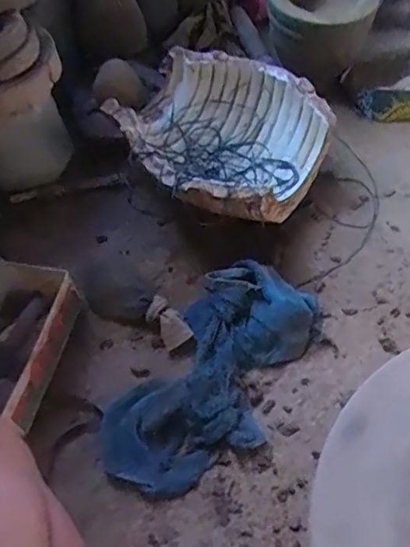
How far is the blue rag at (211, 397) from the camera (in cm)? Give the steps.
Endpoints: (290, 285), (138, 487)
Physical size ≈ 37.6 cm
Size in pixels = √((290 - 138)² + (487 - 285)²) = 253 px
Focal length ≈ 560 px
Depth = focal length × physical size / size in pixels = 560 × 37.6 / 253 = 83.2 cm
